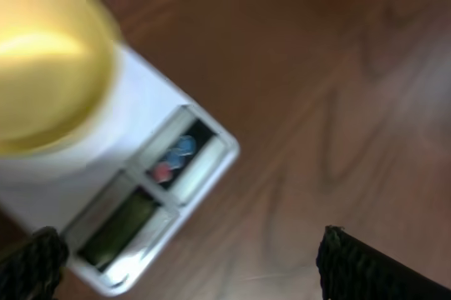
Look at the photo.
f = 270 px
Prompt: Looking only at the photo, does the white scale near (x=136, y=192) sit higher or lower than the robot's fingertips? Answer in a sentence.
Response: The white scale near (x=136, y=192) is higher in the photo.

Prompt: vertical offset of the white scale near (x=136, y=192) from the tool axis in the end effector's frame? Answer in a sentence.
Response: In the gripper's own frame, the vertical correction needed to align with the white scale near (x=136, y=192) is 4.6 cm down.

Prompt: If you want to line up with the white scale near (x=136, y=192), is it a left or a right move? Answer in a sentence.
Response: For alignment with the white scale near (x=136, y=192), the direction of travel is left.

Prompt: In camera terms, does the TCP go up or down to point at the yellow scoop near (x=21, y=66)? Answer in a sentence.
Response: To point straight at the yellow scoop near (x=21, y=66), the robot's hand shifts in its camera picture up.

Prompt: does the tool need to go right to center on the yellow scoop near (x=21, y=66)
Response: no

